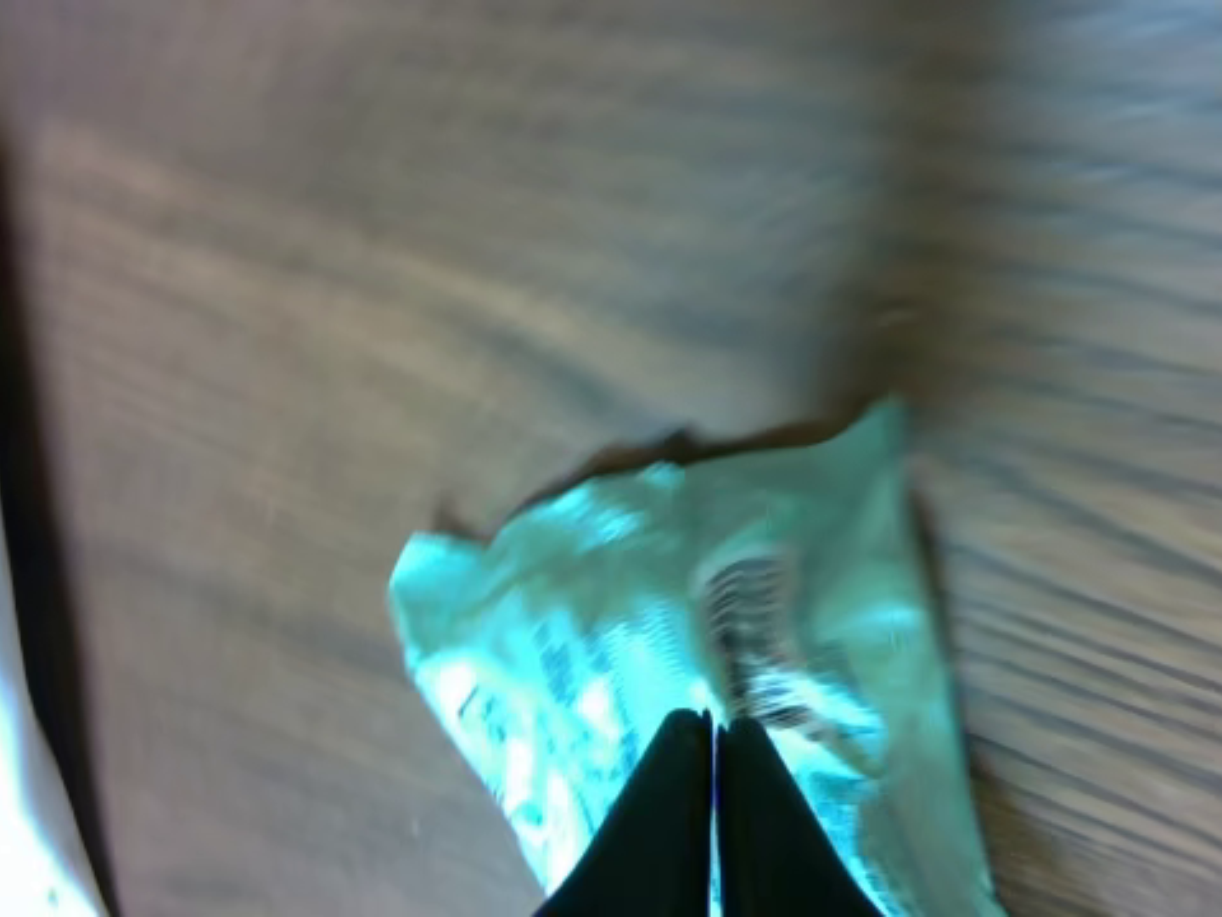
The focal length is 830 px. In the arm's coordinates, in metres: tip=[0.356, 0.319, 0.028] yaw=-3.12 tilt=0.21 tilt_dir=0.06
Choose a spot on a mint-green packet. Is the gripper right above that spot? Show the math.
Mint-green packet: pixel (706, 584)
Going straight down, the gripper lands at: (754, 629)
Offset right in the image ≈ -0.007 m
Offset up in the image ≈ 0.006 m
Image right, in the arm's axes = (cos(yaw), sin(yaw)) = (cos(-3.12), sin(-3.12)) = (-1.000, -0.022)
Image up, in the arm's axes = (-sin(yaw), cos(yaw)) = (0.022, -1.000)
Move = offset right · image right + offset up · image up = -0.007 · (-1.000, -0.022) + 0.006 · (0.022, -1.000) = (0.007, -0.006) m
Goal = tip + move = (0.356, 0.319) + (0.007, -0.006) = (0.363, 0.313) m
Length of the move = √(0.007² + (-0.006)²) = 0.009 m
Lined up (within 0.02 m)? 0.009 < 0.02, so yes
